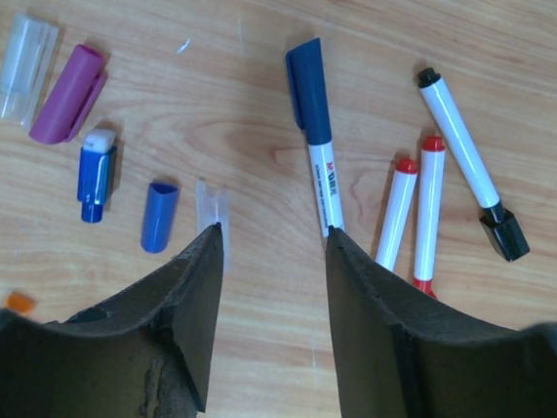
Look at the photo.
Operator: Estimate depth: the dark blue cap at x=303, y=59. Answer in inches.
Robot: 6.4 in
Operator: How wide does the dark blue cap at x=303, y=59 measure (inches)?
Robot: 0.5 in
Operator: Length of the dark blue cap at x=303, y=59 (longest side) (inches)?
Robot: 1.6 in
